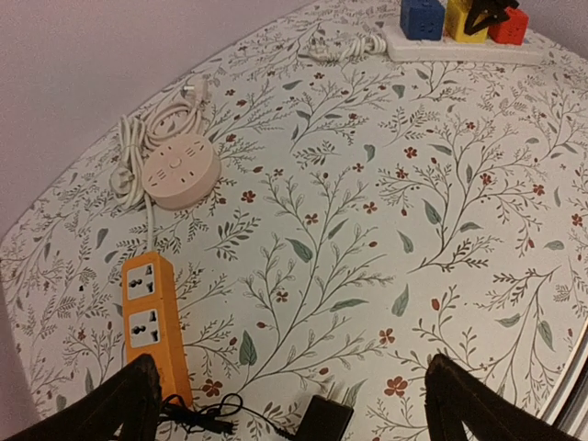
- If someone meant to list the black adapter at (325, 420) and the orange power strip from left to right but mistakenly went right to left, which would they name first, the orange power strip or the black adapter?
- the black adapter
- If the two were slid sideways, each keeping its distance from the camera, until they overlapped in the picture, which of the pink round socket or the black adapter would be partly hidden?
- the pink round socket
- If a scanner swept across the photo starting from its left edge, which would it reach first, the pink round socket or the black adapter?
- the pink round socket
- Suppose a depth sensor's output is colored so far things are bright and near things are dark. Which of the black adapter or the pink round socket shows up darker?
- the black adapter
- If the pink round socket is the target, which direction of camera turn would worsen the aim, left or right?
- right
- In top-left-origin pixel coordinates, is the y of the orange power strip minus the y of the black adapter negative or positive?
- negative
